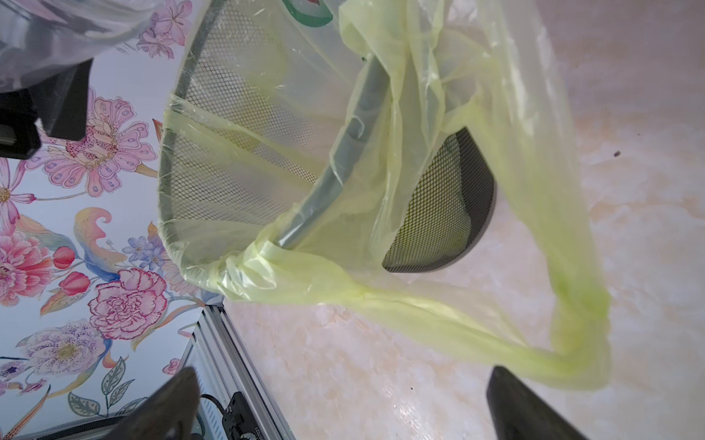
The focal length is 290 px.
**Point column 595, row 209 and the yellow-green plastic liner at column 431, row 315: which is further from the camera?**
Point column 595, row 209 is the more distant one.

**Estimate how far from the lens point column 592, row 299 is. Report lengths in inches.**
The depth is 3.9 inches.

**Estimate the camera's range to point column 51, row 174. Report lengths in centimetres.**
41.1 centimetres, roughly.

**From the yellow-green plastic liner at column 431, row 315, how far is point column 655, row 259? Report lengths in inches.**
About 9.5 inches, straight-line.

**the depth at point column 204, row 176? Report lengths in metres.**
Point column 204, row 176 sits about 0.261 metres away.

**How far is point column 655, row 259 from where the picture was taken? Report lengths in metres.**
About 0.249 metres from the camera.

